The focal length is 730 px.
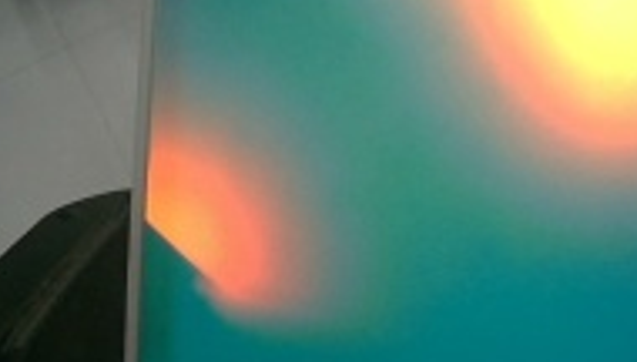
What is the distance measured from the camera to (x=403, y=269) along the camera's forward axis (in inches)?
3.04

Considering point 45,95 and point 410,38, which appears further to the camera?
point 45,95

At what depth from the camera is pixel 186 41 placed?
0.08 metres

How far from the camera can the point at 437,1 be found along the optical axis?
0.08 m

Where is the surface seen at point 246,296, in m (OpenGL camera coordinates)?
(-0.008, -0.012, -0.078)

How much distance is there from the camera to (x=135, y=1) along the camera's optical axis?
348 mm

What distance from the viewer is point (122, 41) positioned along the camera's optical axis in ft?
1.09

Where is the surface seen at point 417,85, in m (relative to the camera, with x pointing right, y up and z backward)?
(0.011, 0.010, -0.078)

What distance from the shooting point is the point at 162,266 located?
3.10 inches

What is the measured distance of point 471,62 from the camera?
0.08 meters

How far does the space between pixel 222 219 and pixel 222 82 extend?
0.048 ft

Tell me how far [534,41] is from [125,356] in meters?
0.06

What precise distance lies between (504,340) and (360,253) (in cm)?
1.8

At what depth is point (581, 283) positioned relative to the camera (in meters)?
0.08

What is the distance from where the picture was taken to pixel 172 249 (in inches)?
3.09

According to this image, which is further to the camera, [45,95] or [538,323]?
[45,95]

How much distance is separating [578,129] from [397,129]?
0.02 metres

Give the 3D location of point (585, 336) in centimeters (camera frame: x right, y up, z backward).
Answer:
(2.9, -1.7, -7.6)

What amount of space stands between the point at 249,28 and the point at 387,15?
0.049 ft

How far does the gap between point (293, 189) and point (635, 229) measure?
37 millimetres
